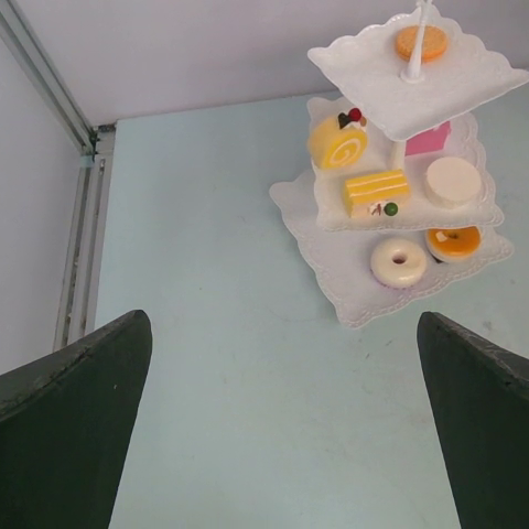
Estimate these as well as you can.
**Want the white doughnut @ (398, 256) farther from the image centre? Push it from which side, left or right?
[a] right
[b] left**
b

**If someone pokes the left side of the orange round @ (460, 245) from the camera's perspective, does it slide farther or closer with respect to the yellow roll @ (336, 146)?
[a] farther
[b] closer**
a

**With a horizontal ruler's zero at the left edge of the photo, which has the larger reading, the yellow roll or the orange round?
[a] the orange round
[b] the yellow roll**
a

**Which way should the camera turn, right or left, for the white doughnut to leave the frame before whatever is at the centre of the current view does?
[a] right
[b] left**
b

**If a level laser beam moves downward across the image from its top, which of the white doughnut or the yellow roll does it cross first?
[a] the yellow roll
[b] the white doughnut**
a

